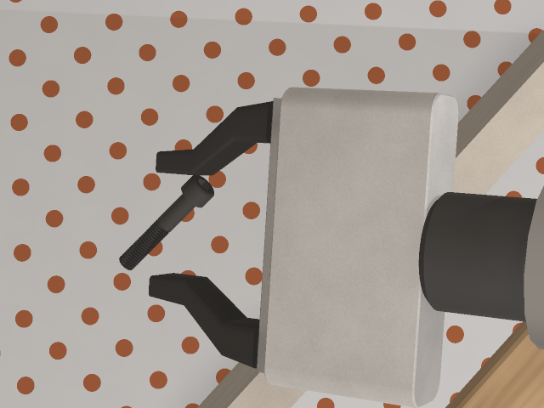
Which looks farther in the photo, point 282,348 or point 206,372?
point 206,372

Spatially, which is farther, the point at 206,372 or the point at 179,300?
the point at 206,372

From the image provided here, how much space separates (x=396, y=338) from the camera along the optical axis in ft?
1.51

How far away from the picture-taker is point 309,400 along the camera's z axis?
4.387ft

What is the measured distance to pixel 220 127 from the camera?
49.7 cm

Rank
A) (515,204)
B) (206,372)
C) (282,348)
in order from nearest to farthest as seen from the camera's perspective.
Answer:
1. (515,204)
2. (282,348)
3. (206,372)

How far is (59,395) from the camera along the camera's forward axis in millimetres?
1338

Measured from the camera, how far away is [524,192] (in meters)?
1.35

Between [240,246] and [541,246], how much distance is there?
94.0cm

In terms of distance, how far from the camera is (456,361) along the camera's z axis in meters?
1.34

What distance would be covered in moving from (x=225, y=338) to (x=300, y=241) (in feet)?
0.17

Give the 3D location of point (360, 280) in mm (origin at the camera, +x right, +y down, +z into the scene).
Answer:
(34, 29, 467)

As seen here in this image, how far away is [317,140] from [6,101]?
37.33 inches

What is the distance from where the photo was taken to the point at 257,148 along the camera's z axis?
135.9 centimetres

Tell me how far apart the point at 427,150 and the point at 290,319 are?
0.283 ft

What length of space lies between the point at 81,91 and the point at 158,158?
2.871 ft

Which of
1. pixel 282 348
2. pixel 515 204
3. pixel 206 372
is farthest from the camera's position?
pixel 206 372

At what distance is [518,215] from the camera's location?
0.44 metres

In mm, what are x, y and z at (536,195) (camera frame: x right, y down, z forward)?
(293, -10, 1355)

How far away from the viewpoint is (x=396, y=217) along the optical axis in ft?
1.51

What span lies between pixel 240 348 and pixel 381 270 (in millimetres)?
70

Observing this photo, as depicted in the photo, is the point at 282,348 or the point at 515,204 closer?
the point at 515,204

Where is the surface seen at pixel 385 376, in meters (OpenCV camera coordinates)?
(0.043, 0.065, 0.463)
